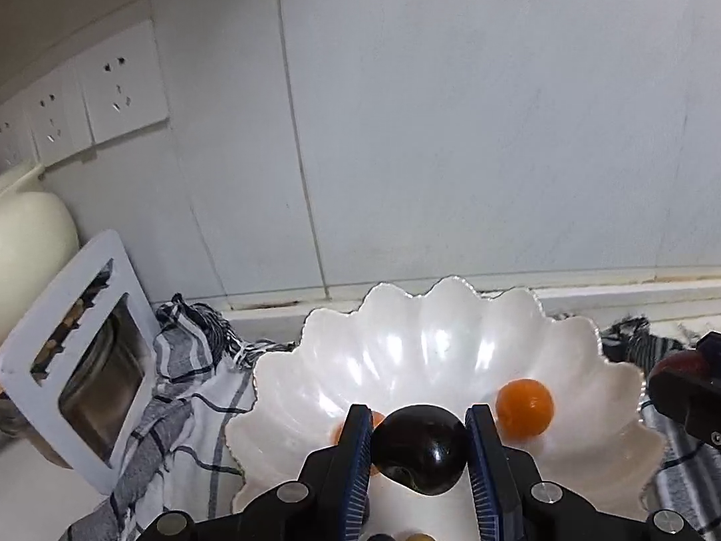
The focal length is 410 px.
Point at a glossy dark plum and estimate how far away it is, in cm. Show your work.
Pixel: (419, 448)
Opposite edges: (401, 484), (440, 407)
Size in pixels = √((440 − 401)² + (484 − 407)²) = 86 px
Physical size ≈ 2.5 cm
Distance from the camera = focal length × physical size ÷ size in pixels = 410 × 2.5 ÷ 86 = 11.9 cm
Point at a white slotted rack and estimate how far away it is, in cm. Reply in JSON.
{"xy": [84, 364], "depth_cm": 25.5}
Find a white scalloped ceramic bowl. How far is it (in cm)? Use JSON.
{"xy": [582, 364], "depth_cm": 30.4}
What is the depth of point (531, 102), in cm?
27.8
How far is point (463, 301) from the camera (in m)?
0.355
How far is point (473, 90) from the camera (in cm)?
27.3
